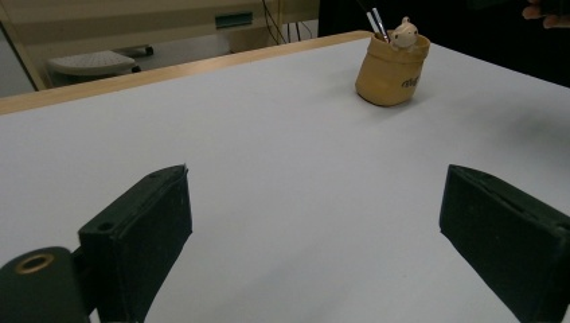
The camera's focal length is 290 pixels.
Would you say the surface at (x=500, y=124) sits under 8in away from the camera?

no

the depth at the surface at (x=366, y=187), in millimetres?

The depth is 268mm.

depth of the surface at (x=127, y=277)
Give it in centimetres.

About 6.0cm.

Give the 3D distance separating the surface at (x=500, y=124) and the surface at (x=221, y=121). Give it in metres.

I get 0.351m.

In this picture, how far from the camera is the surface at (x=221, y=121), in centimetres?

The surface at (x=221, y=121) sits about 33.9cm away.

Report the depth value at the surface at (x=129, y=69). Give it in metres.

It's about 1.732m away.

